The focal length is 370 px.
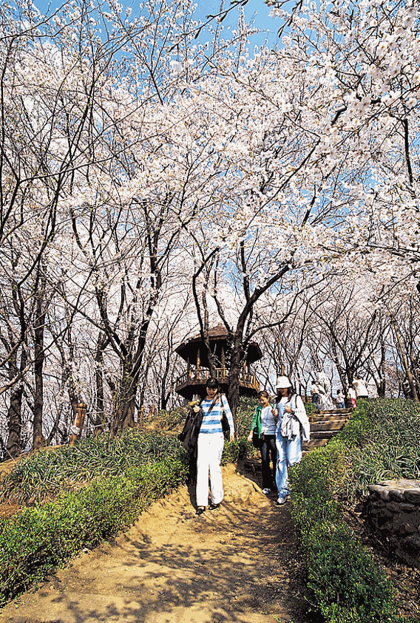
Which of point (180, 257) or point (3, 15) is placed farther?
point (180, 257)

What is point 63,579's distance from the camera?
151 inches

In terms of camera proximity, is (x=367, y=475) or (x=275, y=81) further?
(x=275, y=81)

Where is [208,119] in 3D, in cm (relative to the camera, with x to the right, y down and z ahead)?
(-3, -462, 895)

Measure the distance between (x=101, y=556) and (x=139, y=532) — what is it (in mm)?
893

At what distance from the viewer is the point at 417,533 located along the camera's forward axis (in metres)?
3.92

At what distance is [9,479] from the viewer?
7086 millimetres

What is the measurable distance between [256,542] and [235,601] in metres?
1.79

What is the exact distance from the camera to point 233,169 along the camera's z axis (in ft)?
29.5

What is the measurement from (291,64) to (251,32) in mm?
2859

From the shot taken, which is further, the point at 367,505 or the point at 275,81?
the point at 275,81

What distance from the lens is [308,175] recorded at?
229 inches

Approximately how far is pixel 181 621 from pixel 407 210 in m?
5.59

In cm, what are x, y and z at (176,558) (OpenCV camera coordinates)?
(-42, 304, 464)

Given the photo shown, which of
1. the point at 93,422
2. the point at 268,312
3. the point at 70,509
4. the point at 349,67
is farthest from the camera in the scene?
the point at 268,312

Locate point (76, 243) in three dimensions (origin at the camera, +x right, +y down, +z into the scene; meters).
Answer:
(-3.30, -1.68, 9.23)

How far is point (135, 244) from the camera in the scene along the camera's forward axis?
9417 mm

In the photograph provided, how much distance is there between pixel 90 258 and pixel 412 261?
6.47m

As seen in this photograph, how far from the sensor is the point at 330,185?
8.94 meters

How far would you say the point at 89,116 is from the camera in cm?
711

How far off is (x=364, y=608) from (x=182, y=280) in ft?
41.8

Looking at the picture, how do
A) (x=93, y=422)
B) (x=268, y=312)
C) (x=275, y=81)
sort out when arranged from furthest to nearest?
1. (x=268, y=312)
2. (x=93, y=422)
3. (x=275, y=81)

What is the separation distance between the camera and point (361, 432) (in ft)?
25.9
